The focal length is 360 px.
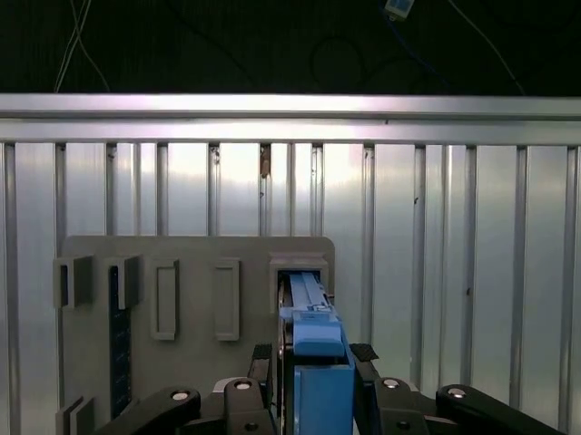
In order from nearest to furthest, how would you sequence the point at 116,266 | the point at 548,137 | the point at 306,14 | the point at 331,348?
the point at 331,348 < the point at 116,266 < the point at 548,137 < the point at 306,14

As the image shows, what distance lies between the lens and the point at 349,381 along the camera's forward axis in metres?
0.12

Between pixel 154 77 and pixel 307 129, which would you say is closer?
pixel 307 129

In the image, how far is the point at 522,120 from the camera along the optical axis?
0.903ft

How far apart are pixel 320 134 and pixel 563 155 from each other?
189mm

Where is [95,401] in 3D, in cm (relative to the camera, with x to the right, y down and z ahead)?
(-14.8, 13.8, 27.4)

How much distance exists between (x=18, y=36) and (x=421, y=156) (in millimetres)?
1359

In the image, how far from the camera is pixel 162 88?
111.7 cm

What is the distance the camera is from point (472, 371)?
0.923 feet

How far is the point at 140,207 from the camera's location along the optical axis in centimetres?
28.0

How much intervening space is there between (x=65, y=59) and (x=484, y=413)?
4.517 ft

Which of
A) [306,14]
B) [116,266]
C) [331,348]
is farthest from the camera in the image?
[306,14]

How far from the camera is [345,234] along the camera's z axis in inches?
11.01

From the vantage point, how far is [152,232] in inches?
10.97

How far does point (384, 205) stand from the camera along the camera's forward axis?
279 mm

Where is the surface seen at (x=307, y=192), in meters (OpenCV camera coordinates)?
(0.015, -0.022, 0.279)

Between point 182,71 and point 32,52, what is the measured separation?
18.60 inches

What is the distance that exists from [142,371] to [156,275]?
7.7cm

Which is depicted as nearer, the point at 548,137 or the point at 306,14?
the point at 548,137

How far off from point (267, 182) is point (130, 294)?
0.426 feet

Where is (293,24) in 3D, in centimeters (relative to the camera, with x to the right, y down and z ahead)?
(1.6, -60.6, 109.7)

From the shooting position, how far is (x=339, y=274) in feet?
0.92

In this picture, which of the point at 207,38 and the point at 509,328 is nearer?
the point at 509,328
